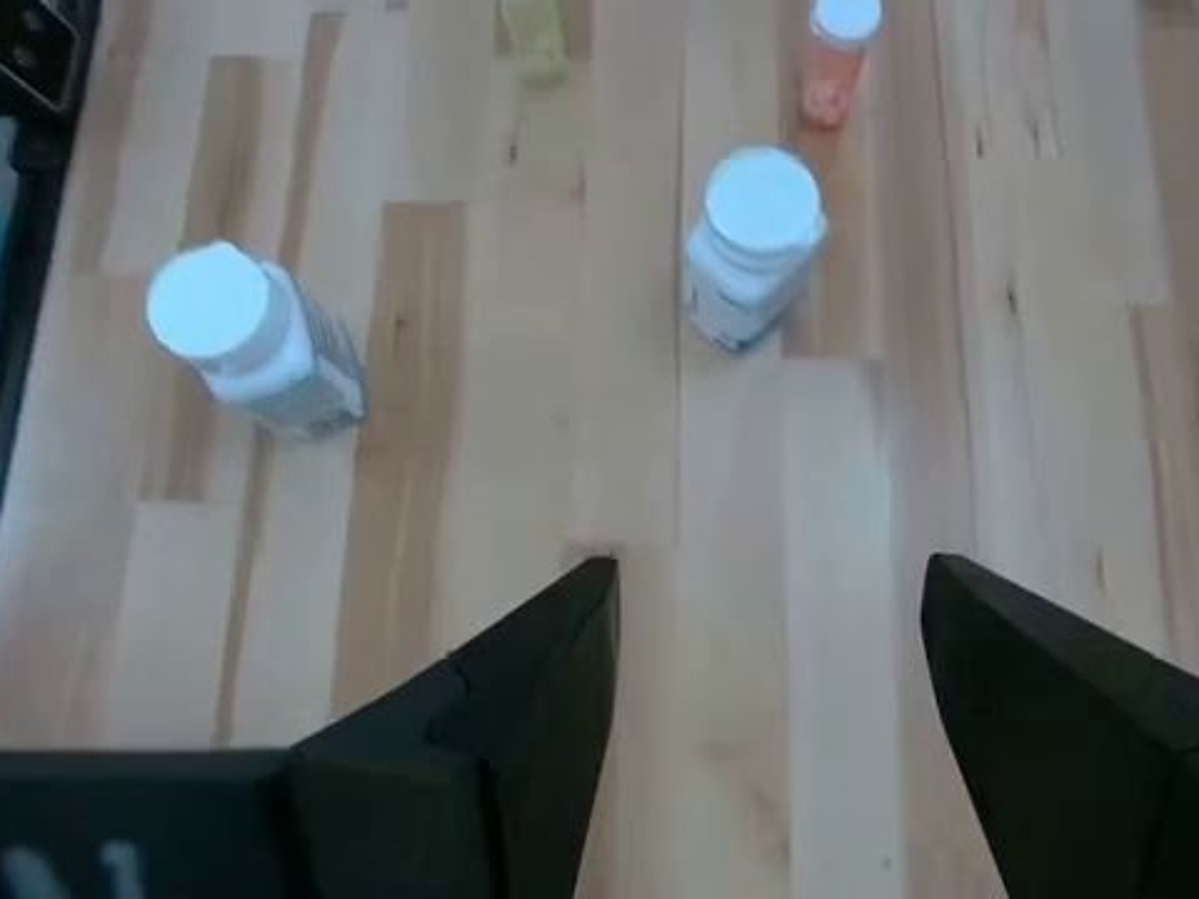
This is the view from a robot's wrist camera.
- Looking at the white cap seen at <216, 300>, how wide is it? (in metres) Tell me briefly.
- Best guess: 0.042m.
- Is it the white cap seen at <216, 300> or the small pale bottle seen at <835, 63> that's closer to the camera? Tell me briefly.
- Pretty sure it's the white cap.
- In three-dimensional space, how far apart are the white cap seen at <216, 300> and the small pale bottle seen at <835, 63>? (in metres) Tell me briefly.
- Around 0.250m, point to point.
